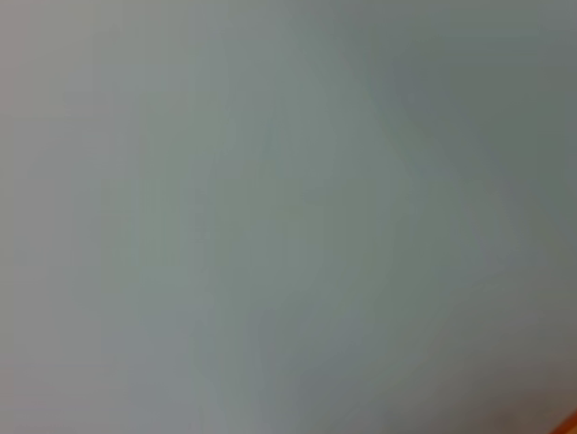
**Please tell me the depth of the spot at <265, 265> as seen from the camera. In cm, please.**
24.6

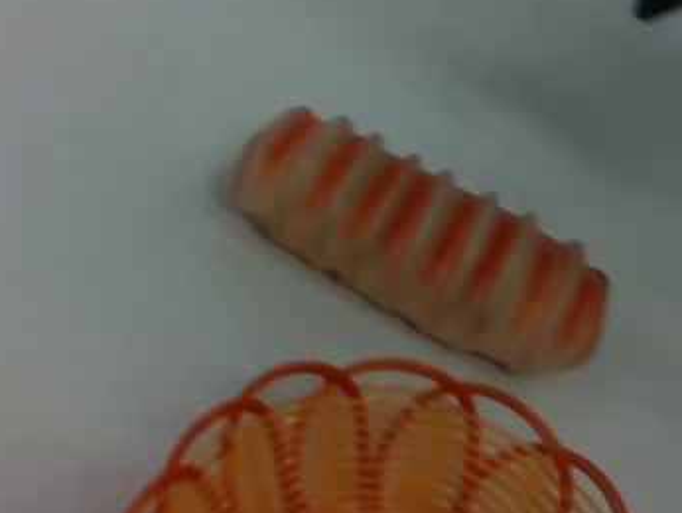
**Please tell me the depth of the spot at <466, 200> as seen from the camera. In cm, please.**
41.0

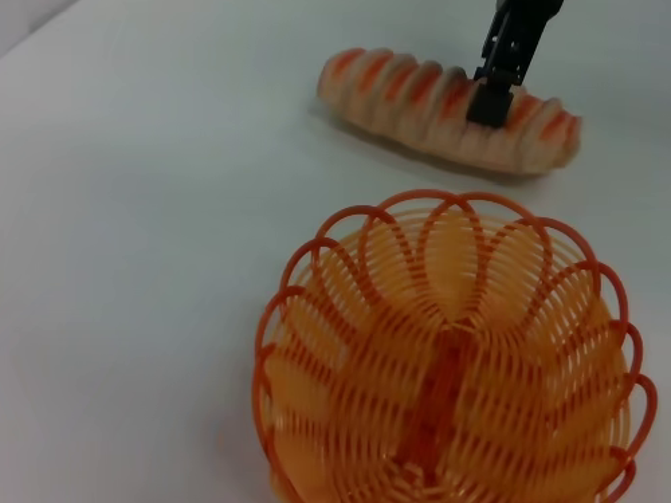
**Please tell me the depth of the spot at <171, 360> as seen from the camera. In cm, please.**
32.7

